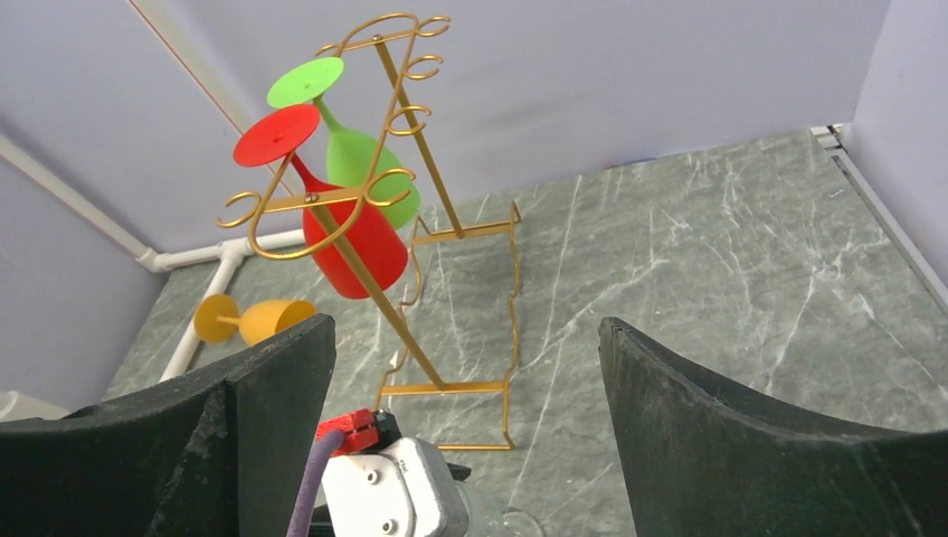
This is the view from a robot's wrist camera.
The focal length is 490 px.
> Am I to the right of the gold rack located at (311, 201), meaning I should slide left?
Yep
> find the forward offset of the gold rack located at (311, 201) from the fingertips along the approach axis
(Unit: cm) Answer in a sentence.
The forward distance from the fingertips along the approach axis to the gold rack located at (311, 201) is 16.0 centimetres.
